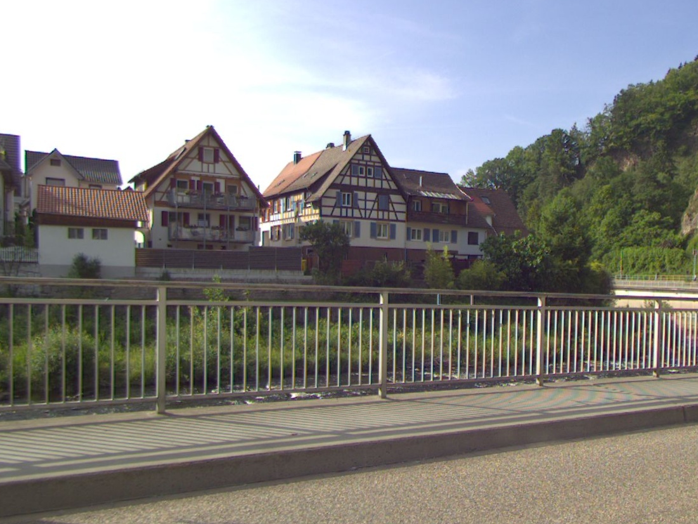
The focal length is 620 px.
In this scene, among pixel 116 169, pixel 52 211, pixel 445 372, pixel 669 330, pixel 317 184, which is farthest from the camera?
pixel 116 169

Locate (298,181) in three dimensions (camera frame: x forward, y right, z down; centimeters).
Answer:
(5835, -457, -706)

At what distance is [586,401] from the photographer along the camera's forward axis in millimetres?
7137

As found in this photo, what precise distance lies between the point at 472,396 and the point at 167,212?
5590 centimetres

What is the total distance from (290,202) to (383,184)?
926 cm

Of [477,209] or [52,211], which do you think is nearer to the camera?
[52,211]

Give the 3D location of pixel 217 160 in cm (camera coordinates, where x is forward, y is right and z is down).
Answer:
(5523, -1122, -828)

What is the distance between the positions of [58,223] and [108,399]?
43777 millimetres

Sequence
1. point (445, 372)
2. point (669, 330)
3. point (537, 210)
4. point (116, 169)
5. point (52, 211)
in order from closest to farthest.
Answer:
point (445, 372) → point (669, 330) → point (52, 211) → point (537, 210) → point (116, 169)

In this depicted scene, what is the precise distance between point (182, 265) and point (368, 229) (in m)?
17.5

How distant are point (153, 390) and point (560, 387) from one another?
16.4ft

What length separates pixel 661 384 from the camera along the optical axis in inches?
326

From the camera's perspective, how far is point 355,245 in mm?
57284

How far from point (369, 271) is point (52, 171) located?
3751cm

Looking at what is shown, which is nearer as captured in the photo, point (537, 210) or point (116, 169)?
point (537, 210)

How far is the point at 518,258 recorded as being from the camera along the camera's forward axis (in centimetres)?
5718

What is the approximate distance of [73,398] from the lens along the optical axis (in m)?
5.78

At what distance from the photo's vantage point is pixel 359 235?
57.6m

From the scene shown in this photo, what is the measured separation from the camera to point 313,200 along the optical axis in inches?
2212

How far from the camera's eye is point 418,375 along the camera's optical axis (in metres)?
7.31

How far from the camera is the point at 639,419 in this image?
6.80 m

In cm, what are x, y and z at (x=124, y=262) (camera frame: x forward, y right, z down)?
(4698, -1619, 11)

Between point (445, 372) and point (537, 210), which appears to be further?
point (537, 210)
